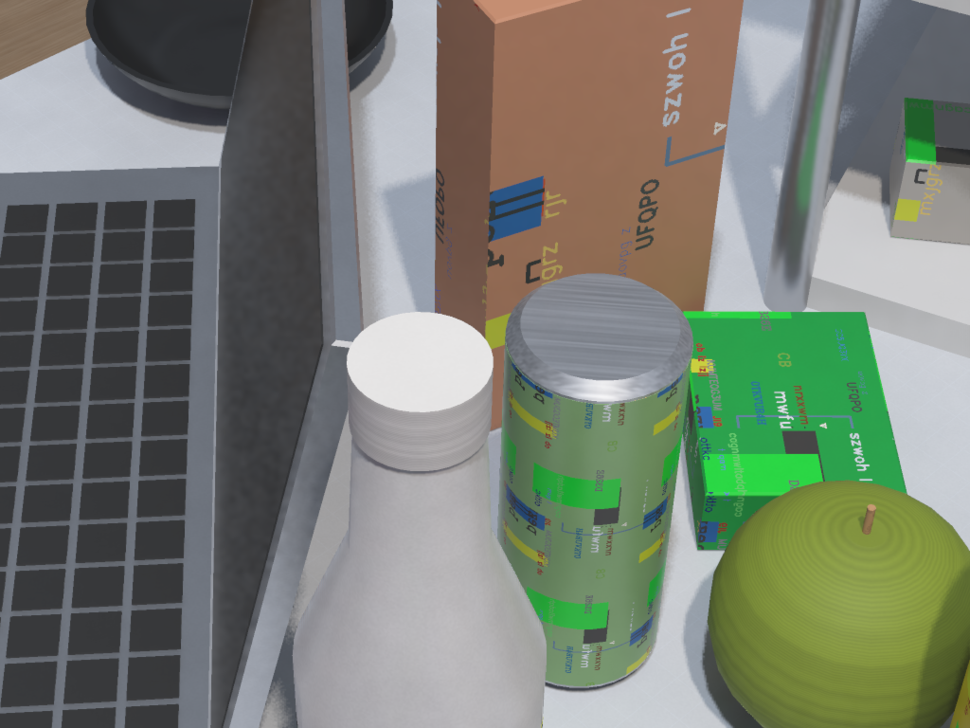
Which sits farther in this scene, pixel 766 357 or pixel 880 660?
pixel 766 357

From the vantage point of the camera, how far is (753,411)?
69.5 centimetres

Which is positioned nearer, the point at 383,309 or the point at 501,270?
the point at 501,270

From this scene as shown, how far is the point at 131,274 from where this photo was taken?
2.504ft

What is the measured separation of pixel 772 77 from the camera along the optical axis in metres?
0.889

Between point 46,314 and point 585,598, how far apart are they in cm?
25.3

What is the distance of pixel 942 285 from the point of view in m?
0.765

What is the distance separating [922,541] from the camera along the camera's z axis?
23.22 inches

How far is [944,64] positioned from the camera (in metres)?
0.872

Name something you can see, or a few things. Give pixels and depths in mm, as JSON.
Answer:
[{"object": "can", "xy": [592, 465], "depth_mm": 568}]

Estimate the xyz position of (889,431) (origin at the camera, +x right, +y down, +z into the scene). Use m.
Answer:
(0.138, 0.023, 0.689)

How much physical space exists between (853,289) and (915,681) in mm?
220

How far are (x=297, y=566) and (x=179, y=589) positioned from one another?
0.143 meters

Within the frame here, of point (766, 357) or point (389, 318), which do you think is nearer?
point (389, 318)

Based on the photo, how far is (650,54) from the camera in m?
0.644

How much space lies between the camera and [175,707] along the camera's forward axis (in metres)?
0.617

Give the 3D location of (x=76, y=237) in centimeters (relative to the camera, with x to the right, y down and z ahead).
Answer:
(-15.7, -4.9, 77.8)

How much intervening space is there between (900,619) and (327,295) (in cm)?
20.2
